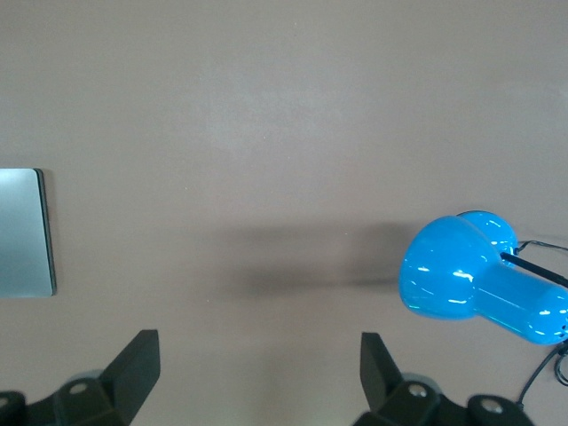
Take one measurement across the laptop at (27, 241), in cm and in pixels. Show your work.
True size ≈ 21.1 cm
Edges: (27, 169), (27, 296)
Size in pixels = 296 - 169 = 127 px
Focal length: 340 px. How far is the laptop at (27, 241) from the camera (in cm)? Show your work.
Depth = focal length · true size / size in pixels = 340 · 21.1 / 127 = 56.5 cm
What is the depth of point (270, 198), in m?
0.552
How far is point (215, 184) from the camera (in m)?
0.548
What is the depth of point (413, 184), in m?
0.553
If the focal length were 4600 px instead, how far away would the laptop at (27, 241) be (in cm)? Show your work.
Depth = focal length · true size / size in pixels = 4600 · 21.1 / 127 = 764.3 cm
